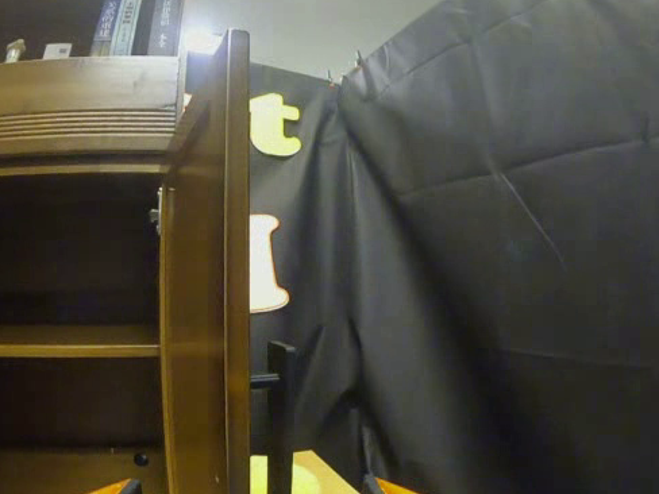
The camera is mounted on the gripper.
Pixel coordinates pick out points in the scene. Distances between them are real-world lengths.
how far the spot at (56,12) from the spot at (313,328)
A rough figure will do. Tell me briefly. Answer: I get 118 centimeters.
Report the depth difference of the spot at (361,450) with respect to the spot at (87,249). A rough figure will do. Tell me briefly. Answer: by 39 centimeters
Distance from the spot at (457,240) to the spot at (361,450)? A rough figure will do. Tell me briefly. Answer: 67 centimeters
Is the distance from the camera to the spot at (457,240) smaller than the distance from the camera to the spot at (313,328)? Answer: Yes
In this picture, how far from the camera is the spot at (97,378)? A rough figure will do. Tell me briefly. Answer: About 69 centimeters from the camera.
